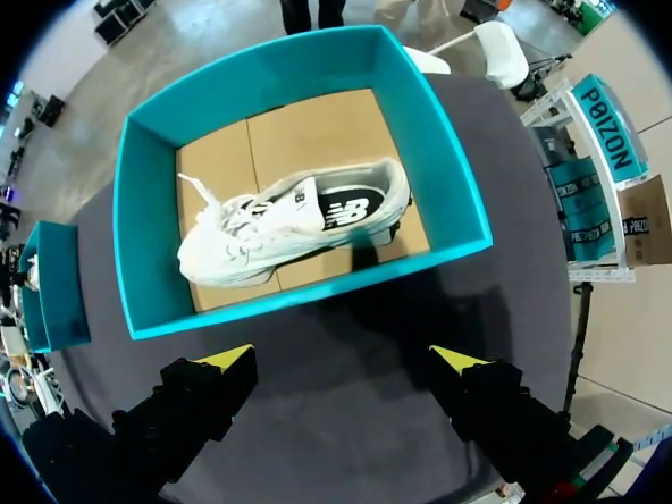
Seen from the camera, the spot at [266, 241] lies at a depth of 8.3 in.
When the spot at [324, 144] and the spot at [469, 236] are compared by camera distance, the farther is the spot at [324, 144].
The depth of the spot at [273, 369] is 12.0 in.
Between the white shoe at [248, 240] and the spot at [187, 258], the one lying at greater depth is the spot at [187, 258].
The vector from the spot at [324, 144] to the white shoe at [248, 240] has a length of 7.6 in.
